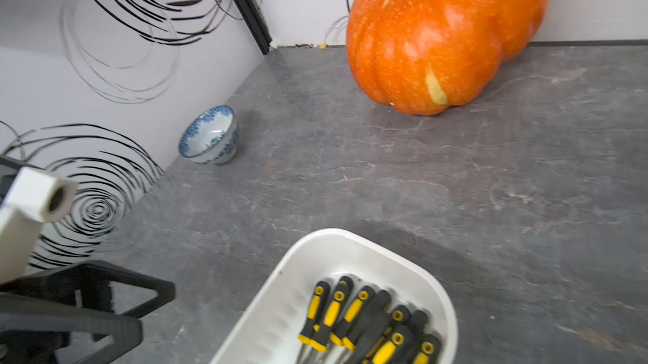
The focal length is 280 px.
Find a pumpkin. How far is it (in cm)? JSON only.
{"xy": [437, 22], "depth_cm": 28.1}
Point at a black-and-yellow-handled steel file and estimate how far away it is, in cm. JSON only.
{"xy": [322, 288], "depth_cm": 30.3}
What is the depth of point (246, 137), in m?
0.547
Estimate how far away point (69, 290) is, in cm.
23.0
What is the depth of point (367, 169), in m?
0.384
